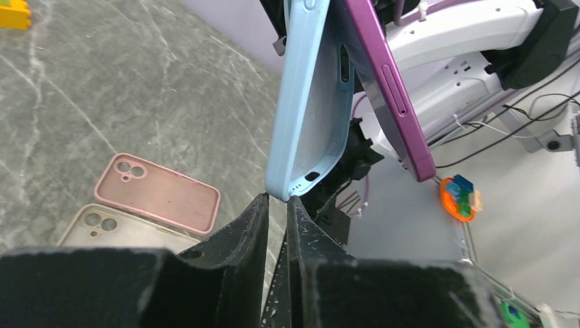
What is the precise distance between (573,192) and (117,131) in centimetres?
137.8

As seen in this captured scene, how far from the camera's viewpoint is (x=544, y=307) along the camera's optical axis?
2.570ft

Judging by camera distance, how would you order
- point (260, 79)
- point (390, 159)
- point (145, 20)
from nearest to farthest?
point (145, 20)
point (260, 79)
point (390, 159)

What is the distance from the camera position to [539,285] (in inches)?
57.40

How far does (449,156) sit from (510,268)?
0.965 m

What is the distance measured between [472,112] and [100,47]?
0.795 m

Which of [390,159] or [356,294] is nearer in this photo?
[356,294]

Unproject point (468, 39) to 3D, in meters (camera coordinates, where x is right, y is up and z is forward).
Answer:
(0.201, 0.141, 0.327)

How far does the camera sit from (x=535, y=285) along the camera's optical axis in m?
1.462

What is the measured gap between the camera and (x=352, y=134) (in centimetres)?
49.9

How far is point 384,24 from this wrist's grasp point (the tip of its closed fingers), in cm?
23.9

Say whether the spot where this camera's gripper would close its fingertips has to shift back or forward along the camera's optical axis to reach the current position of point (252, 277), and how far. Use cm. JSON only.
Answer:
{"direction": "back", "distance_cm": 5.3}

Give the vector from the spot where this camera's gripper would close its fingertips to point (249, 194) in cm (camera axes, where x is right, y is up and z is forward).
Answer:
(-5.8, -3.0, 33.8)

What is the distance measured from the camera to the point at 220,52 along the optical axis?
0.653 m

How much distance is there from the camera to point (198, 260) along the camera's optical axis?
6.9 centimetres

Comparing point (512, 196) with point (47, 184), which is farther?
point (512, 196)

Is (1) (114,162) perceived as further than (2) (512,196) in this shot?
No

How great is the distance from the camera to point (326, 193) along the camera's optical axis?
0.550 m

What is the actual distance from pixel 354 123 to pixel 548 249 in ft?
4.356

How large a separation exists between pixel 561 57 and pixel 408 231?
1.447ft

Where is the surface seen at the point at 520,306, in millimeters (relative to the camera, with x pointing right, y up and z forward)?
(601, -366, 760)

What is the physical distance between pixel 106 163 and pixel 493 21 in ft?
1.602

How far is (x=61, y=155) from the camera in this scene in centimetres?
35.8

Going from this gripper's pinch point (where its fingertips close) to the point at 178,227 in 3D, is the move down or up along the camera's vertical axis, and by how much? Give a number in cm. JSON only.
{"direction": "down", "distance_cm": 6.3}

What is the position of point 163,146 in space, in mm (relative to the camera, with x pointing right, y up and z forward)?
(-190, 29, 444)

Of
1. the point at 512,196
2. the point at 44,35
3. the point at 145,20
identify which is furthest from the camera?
the point at 512,196

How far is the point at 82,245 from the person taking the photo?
318 millimetres
